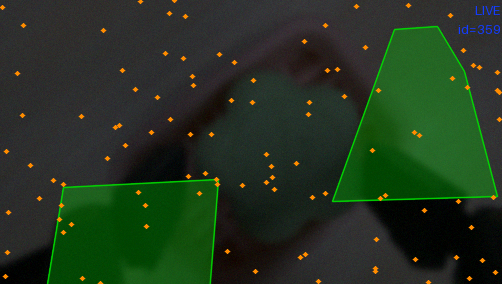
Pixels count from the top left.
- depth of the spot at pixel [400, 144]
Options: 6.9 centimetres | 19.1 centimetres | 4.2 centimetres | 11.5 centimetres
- 11.5 centimetres
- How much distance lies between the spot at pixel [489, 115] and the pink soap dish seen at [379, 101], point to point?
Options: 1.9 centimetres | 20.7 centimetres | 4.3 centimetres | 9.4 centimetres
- 9.4 centimetres
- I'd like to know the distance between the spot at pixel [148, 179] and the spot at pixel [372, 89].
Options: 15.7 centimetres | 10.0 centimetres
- 10.0 centimetres
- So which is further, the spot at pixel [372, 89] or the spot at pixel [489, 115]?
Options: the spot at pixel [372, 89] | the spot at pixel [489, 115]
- the spot at pixel [489, 115]
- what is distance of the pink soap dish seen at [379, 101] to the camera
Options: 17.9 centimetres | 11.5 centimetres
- 11.5 centimetres
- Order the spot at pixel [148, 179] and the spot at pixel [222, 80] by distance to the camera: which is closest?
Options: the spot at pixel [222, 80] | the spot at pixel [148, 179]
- the spot at pixel [148, 179]
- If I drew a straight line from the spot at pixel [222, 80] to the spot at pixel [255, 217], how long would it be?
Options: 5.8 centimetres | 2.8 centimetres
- 5.8 centimetres
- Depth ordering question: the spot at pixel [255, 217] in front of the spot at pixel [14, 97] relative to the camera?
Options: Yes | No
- Yes
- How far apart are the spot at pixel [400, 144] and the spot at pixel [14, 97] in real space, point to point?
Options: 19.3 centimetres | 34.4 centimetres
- 19.3 centimetres
